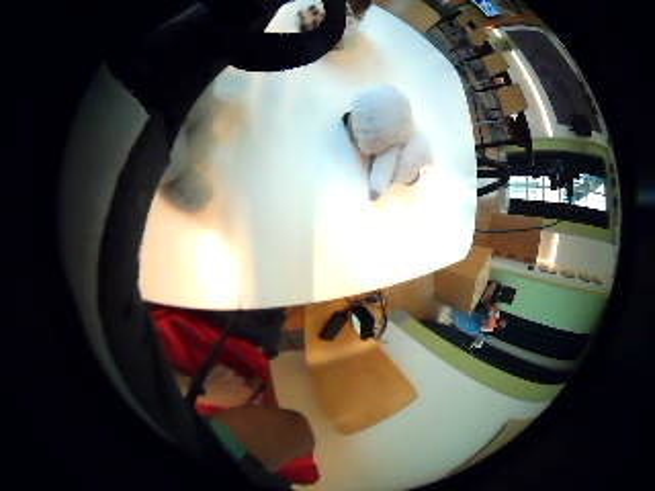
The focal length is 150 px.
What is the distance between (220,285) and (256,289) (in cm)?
4.8

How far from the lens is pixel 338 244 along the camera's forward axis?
8.37 inches

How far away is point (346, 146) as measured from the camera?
0.635 ft

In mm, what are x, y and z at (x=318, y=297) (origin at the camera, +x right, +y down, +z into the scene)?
(-21, 88, 212)

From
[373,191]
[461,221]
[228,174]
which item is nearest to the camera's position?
[228,174]

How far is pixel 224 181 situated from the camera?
14.5 cm

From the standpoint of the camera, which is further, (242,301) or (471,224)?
(471,224)

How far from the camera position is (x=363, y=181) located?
212 mm

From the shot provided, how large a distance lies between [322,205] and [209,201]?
0.14 meters

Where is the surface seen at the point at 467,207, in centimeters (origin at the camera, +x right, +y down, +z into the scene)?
(39.9, -8.5, 35.6)

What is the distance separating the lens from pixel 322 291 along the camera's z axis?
0.21m

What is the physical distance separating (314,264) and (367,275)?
0.09 metres

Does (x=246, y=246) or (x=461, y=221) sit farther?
(x=461, y=221)

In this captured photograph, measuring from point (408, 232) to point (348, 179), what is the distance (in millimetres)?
147

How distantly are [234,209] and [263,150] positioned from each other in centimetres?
7.7

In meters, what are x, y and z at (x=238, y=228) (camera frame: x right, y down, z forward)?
(-0.109, -0.009, 0.161)

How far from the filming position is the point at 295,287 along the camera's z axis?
0.650 ft

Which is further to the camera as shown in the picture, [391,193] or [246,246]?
[391,193]

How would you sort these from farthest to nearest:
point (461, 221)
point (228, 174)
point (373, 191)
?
1. point (461, 221)
2. point (373, 191)
3. point (228, 174)

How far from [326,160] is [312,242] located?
10.8 cm

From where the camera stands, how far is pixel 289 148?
0.17 m

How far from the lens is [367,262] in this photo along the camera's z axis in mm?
236

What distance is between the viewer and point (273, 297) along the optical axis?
0.19 metres
